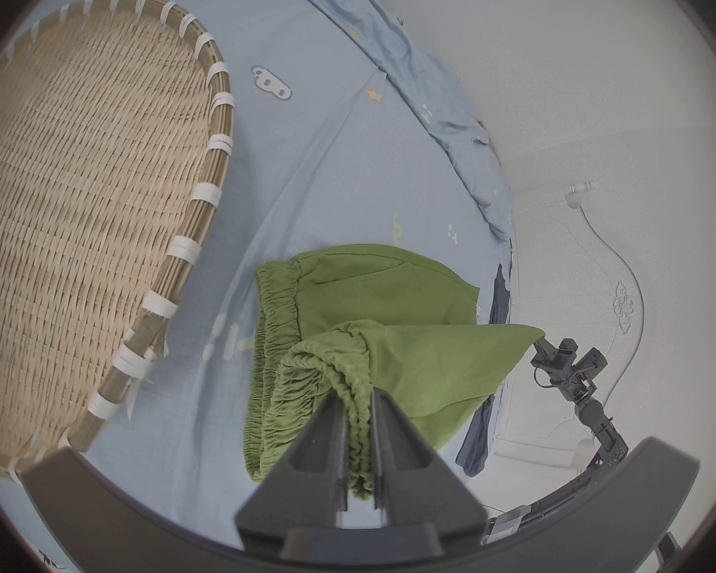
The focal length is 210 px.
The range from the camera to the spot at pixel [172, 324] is 10.8 cm.
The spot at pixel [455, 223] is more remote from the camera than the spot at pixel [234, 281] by 30.2 cm.
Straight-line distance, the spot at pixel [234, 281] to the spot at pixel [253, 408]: 9.6 cm.
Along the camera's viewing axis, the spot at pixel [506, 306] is 74.2 cm out.
